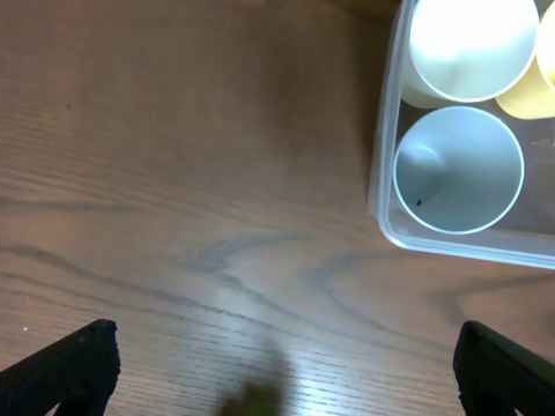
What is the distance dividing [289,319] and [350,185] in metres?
0.124

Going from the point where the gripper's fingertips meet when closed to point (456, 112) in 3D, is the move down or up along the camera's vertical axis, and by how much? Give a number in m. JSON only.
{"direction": "up", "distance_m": 0.093}

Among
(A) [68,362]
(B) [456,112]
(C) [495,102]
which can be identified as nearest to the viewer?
(A) [68,362]

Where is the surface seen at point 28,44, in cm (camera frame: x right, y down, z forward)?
(-20.9, -13.7, 31.3)

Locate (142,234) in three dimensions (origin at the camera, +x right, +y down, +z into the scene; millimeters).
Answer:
(-114, 22, 318)

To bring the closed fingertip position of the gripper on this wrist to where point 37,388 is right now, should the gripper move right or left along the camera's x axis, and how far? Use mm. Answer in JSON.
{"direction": "left", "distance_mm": 44}

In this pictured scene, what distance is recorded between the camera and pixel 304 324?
317 millimetres

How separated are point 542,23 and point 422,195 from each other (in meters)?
0.137

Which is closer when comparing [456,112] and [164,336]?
[456,112]

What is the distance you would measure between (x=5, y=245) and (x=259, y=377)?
0.247 metres

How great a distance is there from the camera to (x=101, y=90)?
0.313 m

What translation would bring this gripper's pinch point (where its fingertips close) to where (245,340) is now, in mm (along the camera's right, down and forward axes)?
(-27, 79, 224)

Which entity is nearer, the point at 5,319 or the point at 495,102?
the point at 495,102

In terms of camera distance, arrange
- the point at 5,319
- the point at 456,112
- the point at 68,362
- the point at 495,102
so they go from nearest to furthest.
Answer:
1. the point at 68,362
2. the point at 456,112
3. the point at 495,102
4. the point at 5,319

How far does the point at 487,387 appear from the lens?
7.7 cm

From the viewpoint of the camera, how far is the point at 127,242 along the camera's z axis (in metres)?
0.319

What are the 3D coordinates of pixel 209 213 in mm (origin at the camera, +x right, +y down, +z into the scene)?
(-56, 4, 315)

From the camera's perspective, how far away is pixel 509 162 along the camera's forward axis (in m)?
0.225

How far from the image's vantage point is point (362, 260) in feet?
1.024

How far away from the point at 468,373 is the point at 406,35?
0.617 feet

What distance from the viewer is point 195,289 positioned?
31.9 centimetres

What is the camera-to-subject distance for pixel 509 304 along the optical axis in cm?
30.9

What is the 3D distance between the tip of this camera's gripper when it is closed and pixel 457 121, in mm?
209

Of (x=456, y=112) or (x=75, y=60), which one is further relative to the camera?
(x=75, y=60)

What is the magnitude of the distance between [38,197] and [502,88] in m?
0.358

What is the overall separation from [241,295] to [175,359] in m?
0.081

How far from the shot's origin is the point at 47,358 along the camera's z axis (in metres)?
0.073
